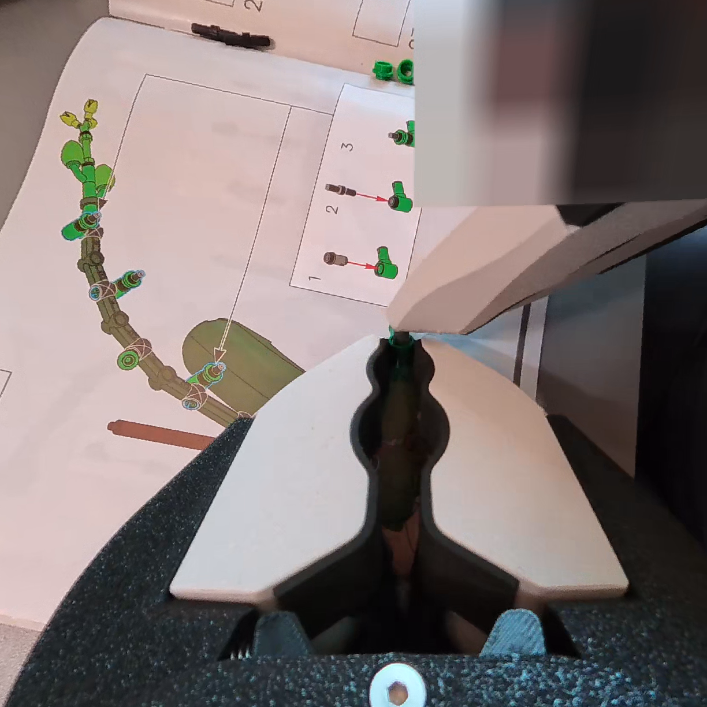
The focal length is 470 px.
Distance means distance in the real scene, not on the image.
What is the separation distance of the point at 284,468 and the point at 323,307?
77 millimetres

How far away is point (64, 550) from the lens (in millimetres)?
134

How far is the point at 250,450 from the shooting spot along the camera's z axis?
0.090m

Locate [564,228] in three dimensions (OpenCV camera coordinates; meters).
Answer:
(0.038, -0.022, 0.079)

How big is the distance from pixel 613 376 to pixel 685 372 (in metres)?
0.167

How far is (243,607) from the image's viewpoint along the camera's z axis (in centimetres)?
6.3

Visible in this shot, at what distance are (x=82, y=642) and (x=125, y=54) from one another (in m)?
0.196

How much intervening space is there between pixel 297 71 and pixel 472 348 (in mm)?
123

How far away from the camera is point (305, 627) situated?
6.9cm

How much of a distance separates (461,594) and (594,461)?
3.4cm

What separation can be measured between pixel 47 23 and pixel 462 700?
0.803ft

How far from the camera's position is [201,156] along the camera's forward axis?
0.171 m

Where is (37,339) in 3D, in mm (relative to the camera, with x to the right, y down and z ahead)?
(-94, -3, 152)

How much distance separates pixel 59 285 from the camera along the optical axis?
15.7 centimetres

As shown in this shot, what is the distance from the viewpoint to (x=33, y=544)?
5.28 inches

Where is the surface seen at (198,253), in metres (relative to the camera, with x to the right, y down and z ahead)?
(-0.049, -0.032, 0.160)

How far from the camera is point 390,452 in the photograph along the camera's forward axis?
0.138 meters

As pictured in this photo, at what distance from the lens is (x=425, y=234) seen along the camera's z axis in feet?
0.524
